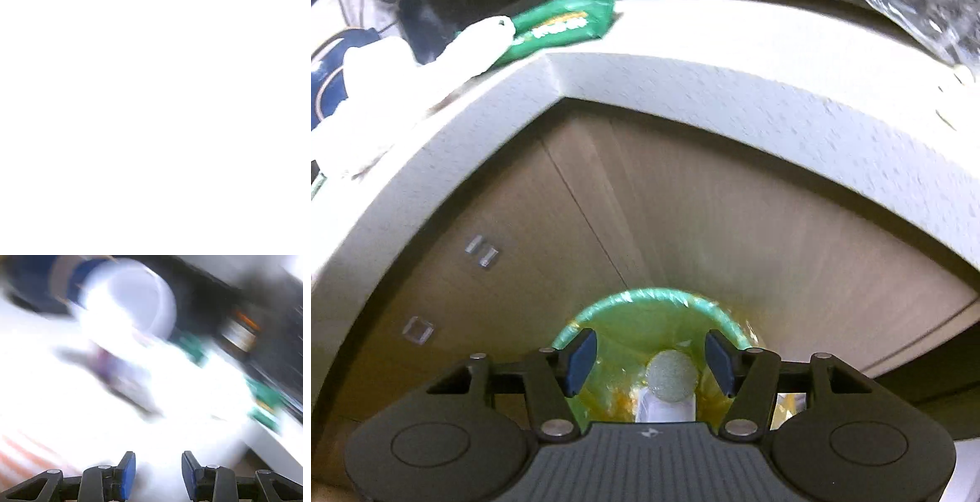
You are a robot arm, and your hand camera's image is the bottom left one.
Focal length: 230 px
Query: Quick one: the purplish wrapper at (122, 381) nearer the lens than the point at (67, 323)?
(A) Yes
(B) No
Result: (A) Yes
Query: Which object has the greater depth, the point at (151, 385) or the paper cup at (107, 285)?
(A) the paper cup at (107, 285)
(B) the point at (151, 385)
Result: (A) the paper cup at (107, 285)
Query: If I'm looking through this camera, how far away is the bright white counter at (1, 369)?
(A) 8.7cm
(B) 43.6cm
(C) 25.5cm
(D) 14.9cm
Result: (C) 25.5cm
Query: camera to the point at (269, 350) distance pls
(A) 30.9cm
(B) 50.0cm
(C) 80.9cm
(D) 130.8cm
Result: (B) 50.0cm
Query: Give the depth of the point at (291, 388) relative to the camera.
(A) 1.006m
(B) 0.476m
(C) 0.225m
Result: (B) 0.476m
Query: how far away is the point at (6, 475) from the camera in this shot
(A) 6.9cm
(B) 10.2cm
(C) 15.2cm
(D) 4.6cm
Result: (C) 15.2cm
